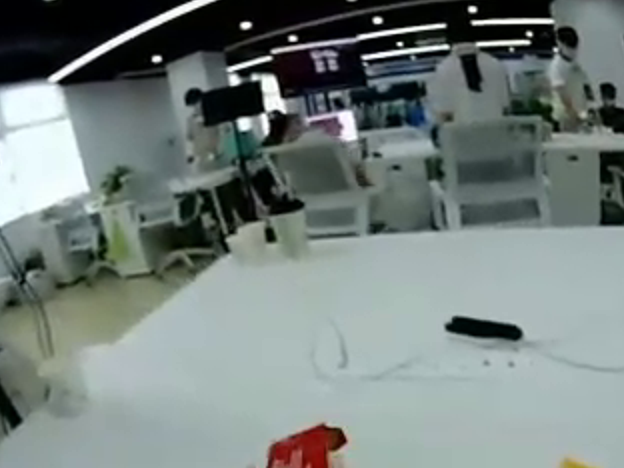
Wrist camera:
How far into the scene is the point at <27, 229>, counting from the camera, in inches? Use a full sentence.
Measured from the camera, the point at <27, 229> is 161.3 inches away.
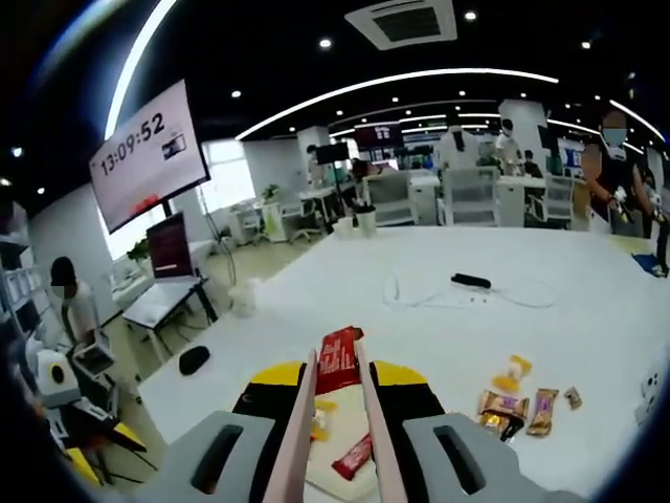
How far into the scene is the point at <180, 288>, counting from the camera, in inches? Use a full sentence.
Measured from the camera, the point at <180, 288> is 24.1 inches away.
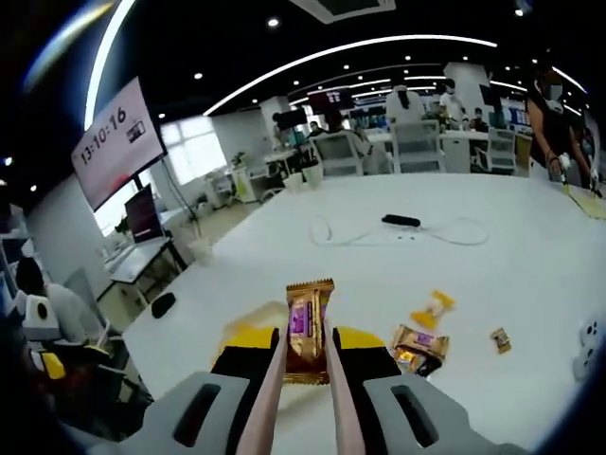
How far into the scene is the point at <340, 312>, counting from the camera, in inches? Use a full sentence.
Measured from the camera, the point at <340, 312> is 13.3 inches away.
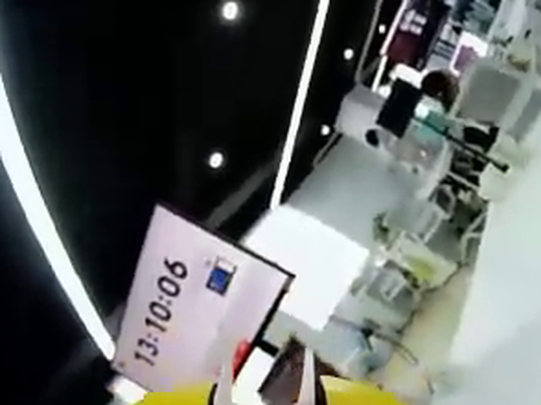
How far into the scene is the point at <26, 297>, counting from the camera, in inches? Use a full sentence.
Measured from the camera, the point at <26, 297> is 98.3 inches away.
